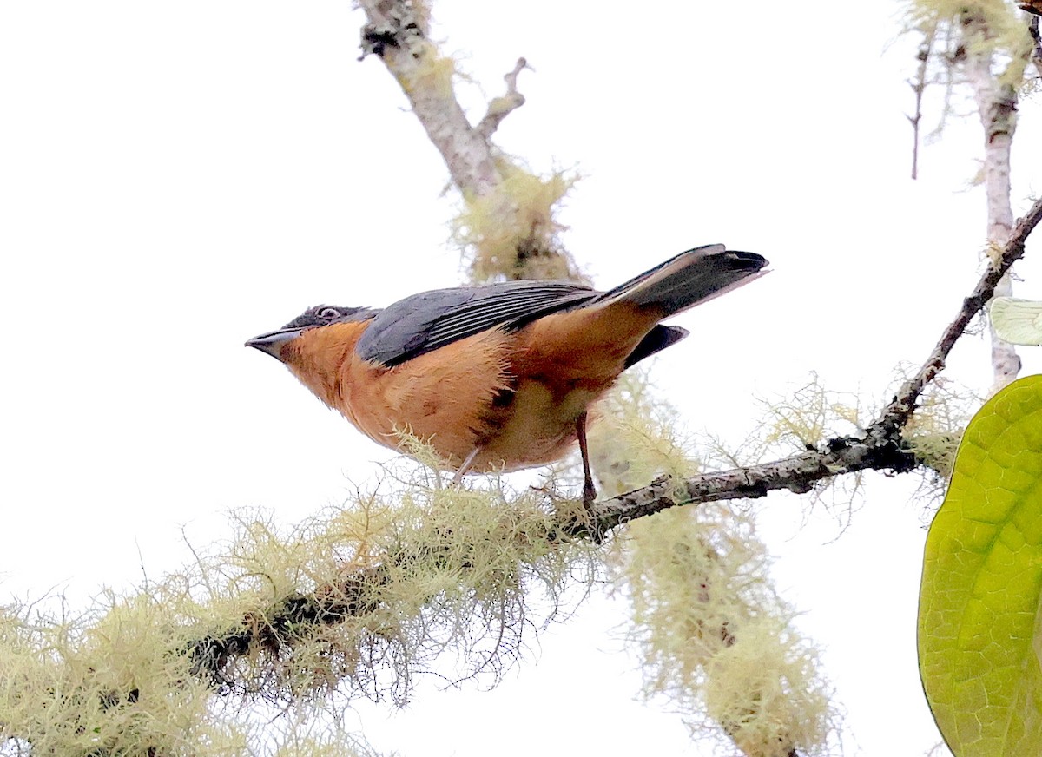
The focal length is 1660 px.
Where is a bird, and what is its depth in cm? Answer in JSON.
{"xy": [496, 358], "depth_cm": 47.8}
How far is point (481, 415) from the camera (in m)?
0.48
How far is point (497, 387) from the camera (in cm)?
47.6
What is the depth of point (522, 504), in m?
0.44
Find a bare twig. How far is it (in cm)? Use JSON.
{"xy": [918, 95], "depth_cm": 55.6}
